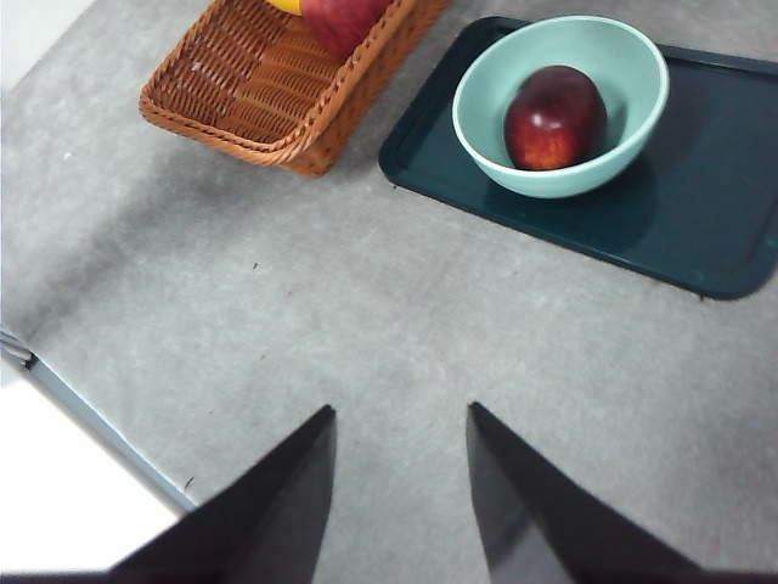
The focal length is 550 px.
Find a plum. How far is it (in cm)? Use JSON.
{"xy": [556, 118], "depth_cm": 31.4}
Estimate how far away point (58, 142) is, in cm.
58.3
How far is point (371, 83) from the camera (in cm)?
43.0
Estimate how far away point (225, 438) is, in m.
0.36
